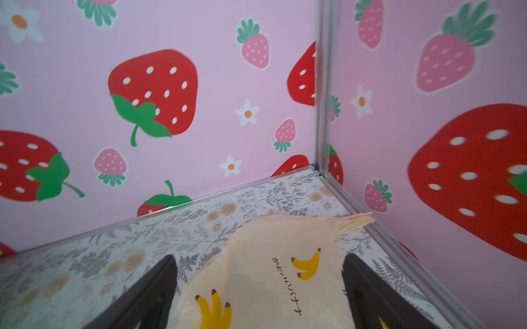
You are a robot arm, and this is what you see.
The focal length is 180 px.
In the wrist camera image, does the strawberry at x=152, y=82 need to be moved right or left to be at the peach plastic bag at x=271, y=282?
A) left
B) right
B
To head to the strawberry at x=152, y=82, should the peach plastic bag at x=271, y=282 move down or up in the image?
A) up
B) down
A
